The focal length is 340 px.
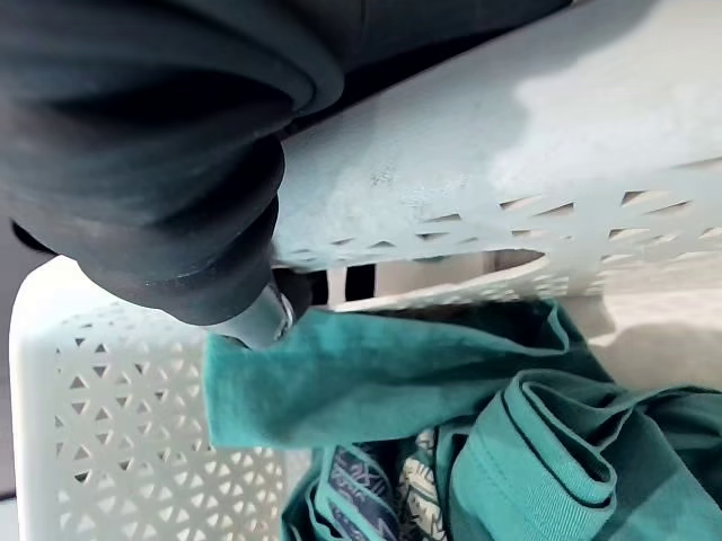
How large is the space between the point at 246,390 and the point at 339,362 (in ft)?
0.127

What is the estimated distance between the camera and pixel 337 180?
70 mm

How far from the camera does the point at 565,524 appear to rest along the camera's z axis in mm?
105

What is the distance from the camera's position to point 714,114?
5.0 cm

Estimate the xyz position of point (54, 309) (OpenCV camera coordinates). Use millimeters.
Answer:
(-115, 9, 132)

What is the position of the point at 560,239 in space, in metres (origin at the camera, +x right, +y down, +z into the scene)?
(0.053, -0.012, 0.086)

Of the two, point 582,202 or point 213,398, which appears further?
point 213,398

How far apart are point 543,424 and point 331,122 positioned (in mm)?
112

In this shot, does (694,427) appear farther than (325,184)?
Yes

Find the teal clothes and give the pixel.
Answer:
[451,428]

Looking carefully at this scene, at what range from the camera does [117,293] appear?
0.062m

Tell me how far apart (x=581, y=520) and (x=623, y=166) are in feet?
0.340

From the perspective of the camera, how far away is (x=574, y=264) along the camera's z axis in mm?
114

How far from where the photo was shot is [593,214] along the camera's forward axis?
0.072 m

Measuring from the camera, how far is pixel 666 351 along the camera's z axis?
0.195 meters

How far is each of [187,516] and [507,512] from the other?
0.540ft

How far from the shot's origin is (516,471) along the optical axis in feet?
0.379

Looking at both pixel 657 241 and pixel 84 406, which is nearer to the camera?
pixel 657 241
